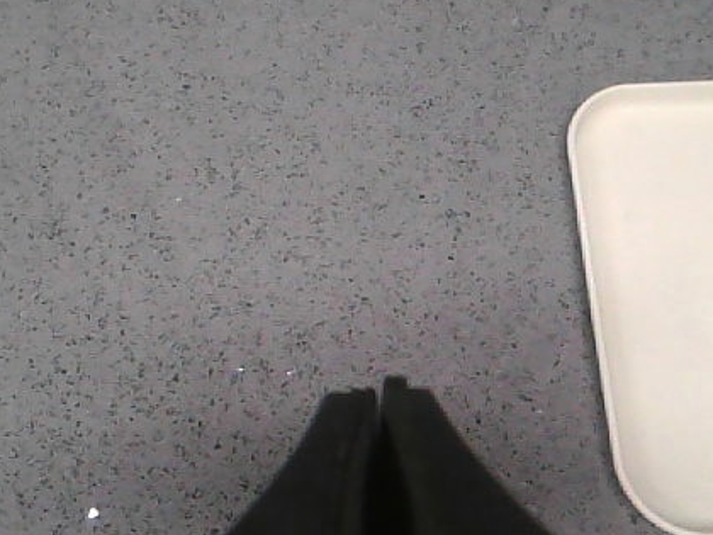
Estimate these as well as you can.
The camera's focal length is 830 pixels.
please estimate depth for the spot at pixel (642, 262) Close to 40.0 cm.
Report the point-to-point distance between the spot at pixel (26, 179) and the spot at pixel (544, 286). Somewhere around 26.5 cm.
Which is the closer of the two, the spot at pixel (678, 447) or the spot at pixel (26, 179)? the spot at pixel (678, 447)
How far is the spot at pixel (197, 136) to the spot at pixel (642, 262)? The distance is about 23.3 cm.
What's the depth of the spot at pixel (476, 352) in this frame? Roughly 38.7 cm.
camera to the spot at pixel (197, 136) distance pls I'd say 43.5 cm.
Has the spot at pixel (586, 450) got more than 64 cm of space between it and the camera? No.
